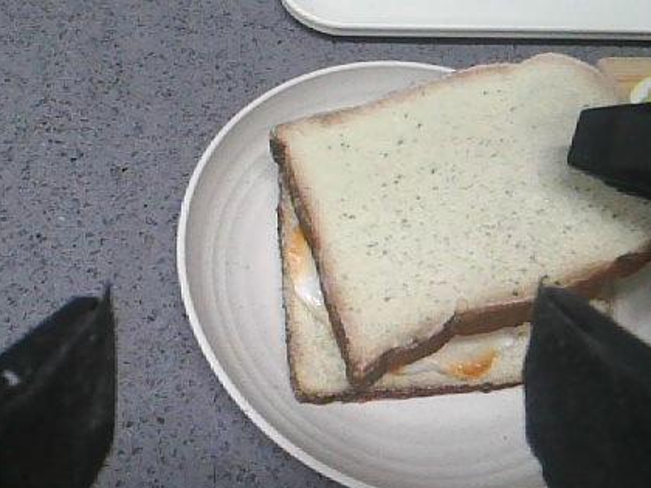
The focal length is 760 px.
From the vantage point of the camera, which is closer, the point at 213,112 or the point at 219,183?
the point at 219,183

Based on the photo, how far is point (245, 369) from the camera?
0.290 m

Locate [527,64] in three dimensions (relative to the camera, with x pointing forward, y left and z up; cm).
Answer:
(31.7, -8.6, 7.6)

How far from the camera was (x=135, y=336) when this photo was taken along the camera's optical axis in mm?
302

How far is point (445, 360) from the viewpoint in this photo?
29.1 centimetres

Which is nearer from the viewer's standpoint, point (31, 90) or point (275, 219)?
point (275, 219)

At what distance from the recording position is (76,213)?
325 millimetres

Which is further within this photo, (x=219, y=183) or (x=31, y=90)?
(x=31, y=90)

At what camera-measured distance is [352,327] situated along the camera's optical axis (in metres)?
0.271

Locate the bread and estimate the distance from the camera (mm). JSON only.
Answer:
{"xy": [464, 200], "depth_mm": 293}

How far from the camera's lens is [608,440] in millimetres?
91

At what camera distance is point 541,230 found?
0.287 metres

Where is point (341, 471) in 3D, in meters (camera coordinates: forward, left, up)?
(0.267, -0.005, -0.076)

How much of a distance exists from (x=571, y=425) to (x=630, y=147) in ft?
0.568

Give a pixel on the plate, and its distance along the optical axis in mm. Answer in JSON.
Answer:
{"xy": [237, 292], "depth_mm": 312}

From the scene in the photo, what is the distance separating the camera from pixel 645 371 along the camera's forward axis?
8.7 centimetres

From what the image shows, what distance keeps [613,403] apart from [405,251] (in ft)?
0.623

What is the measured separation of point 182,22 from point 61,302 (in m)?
0.166

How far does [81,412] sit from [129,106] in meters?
0.281
